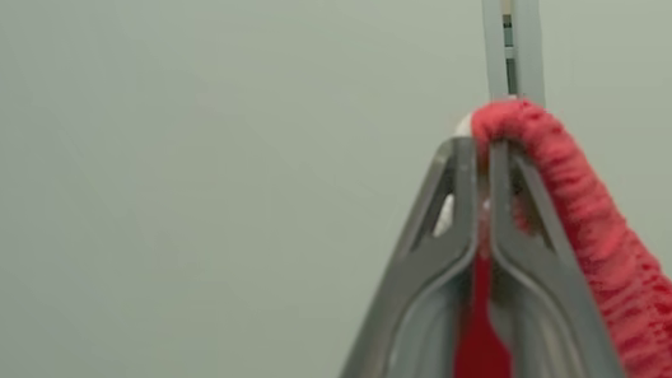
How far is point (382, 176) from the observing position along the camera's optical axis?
2.531 ft

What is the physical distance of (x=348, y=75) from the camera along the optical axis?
2.456ft

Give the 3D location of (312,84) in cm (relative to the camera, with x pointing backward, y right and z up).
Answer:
(-74.0, -2.6, 12.3)

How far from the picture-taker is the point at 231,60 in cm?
71.6

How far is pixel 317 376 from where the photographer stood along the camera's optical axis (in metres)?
0.78

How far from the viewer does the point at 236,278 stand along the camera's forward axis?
0.74 meters

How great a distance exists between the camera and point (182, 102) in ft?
2.33

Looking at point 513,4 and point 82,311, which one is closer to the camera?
point 82,311

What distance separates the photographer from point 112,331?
28.27 inches

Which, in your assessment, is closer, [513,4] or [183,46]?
[183,46]

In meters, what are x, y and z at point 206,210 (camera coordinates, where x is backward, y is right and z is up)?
(-0.728, -0.137, -0.022)

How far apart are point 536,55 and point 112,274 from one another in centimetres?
57.6

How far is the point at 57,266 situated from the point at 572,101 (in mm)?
648

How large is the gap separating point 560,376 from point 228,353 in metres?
0.72

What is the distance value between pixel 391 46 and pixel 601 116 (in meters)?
0.33

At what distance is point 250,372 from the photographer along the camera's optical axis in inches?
29.84

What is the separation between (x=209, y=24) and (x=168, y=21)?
0.04 meters

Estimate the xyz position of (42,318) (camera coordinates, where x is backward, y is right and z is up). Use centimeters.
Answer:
(-70.1, -28.8, -12.8)

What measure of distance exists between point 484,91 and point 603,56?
0.21 metres

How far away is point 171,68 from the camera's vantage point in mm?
702
